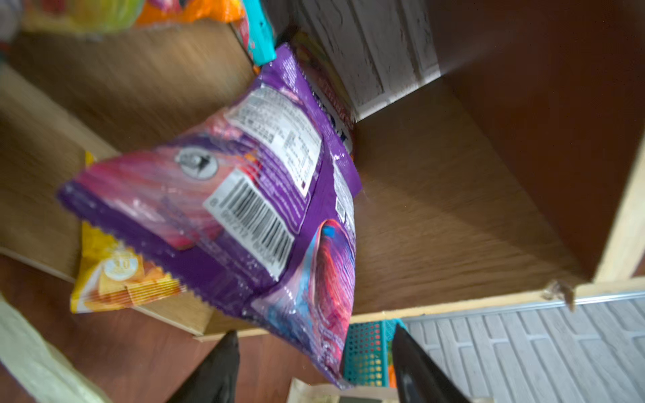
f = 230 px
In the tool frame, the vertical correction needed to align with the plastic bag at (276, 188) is 5.2 centimeters up.
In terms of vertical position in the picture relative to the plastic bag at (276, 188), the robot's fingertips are further down.
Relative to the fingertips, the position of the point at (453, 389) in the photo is lower.
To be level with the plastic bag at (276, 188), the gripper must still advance 3.0 centimeters.
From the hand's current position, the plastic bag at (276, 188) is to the left.
